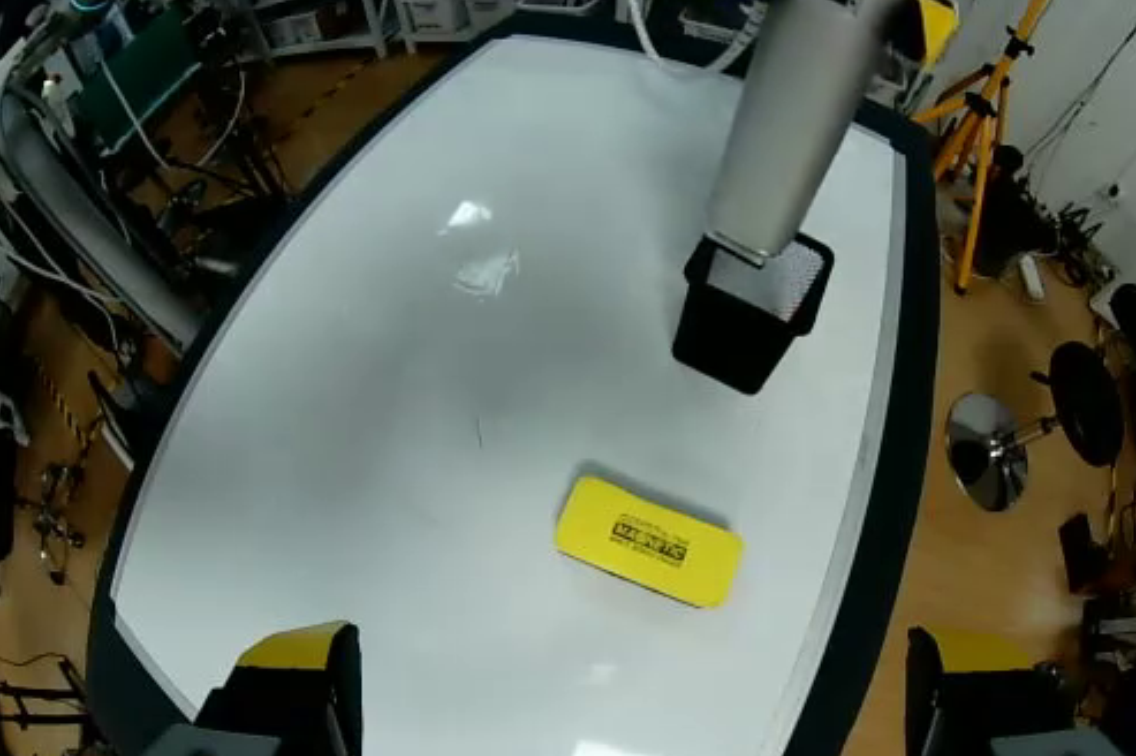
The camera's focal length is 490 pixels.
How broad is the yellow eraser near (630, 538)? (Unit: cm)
roughly 4.7 centimetres
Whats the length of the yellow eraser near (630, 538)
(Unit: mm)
Best guess, 107 millimetres.
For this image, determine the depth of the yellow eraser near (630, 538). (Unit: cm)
Close to 28.0 centimetres.
